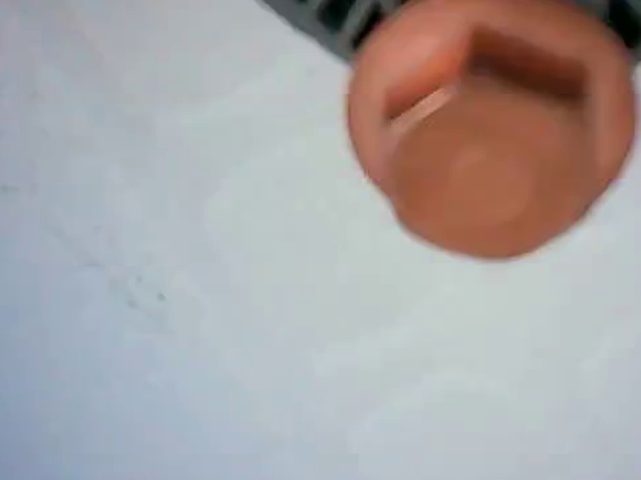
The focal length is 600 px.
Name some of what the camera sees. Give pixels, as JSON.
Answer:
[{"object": "copper bolt", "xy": [494, 123]}]

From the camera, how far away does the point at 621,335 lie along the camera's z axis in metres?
0.233

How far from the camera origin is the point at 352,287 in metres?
0.243

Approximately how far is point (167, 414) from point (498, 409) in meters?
0.132

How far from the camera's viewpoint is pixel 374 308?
24.3 centimetres

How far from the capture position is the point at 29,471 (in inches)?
9.00

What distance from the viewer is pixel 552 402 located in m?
0.238

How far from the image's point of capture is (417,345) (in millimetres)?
241

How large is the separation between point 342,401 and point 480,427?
55mm

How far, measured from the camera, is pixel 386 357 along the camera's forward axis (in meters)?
0.242

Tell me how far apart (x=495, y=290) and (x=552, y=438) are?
63 mm

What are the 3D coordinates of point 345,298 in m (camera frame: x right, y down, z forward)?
(0.010, 0.024, 0.244)

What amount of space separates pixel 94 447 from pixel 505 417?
0.160 meters

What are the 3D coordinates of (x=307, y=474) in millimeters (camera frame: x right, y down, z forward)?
(-5, 93, 243)

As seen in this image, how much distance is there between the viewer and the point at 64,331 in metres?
0.248
